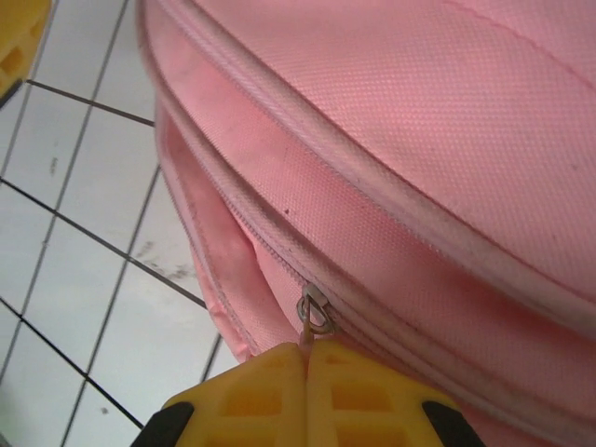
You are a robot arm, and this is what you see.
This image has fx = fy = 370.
> Depth ordering question: the spot at column 170, row 390 in front of the spot at column 89, row 133 relative to the camera?
Yes.
> Depth ordering question: the spot at column 328, row 316 in front of the spot at column 45, row 234 relative to the camera?
Yes.
> Tell me the distance between the camera and the spot at column 69, row 354. Give it in millimeters. Digits only.
292
> The spot at column 94, row 277 is how far from the camera (millimeters)? Digits only.
287
> How much is the distance from the spot at column 69, row 354 to the spot at column 149, row 237 (millimeters)? Digits only.
123
> Depth reading at the spot at column 149, row 237 (millimeters)? Digits only.
266
